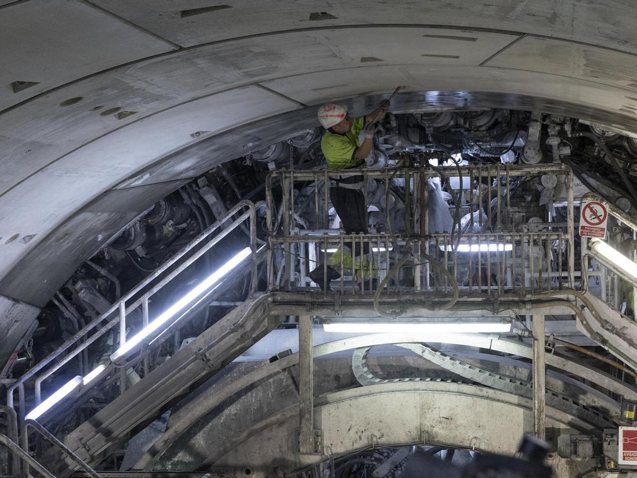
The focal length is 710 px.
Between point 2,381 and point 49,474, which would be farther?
point 2,381

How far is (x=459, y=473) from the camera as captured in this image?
15.8 feet

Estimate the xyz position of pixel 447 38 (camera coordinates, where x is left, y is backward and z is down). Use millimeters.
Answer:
(-811, -4475, -1260)

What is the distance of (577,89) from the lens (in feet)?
19.4

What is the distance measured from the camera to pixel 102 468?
1001 centimetres

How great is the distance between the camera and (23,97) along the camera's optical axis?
14.8ft

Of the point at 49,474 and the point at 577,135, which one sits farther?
the point at 577,135

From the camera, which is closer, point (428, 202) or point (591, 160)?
point (428, 202)

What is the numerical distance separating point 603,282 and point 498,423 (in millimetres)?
1779

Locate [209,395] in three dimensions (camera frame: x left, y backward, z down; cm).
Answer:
(116, -751, 166)

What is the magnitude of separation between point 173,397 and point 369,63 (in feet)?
13.0

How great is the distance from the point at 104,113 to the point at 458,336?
3.91 meters

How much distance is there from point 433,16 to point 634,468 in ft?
16.2

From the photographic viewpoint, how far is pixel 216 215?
10285 millimetres

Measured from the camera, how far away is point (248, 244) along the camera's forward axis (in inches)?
416

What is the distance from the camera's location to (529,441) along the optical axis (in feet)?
17.1

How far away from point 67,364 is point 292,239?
5.60m

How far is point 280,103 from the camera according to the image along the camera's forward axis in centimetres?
695

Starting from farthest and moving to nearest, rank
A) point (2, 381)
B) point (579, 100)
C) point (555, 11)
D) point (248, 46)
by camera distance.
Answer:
1. point (2, 381)
2. point (579, 100)
3. point (248, 46)
4. point (555, 11)

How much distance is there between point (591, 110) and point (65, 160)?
5.07 metres

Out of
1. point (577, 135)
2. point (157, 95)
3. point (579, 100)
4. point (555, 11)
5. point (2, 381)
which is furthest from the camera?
point (577, 135)

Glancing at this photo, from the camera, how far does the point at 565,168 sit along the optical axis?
6080 millimetres

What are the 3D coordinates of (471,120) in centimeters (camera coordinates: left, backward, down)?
(-203, -941, -157)
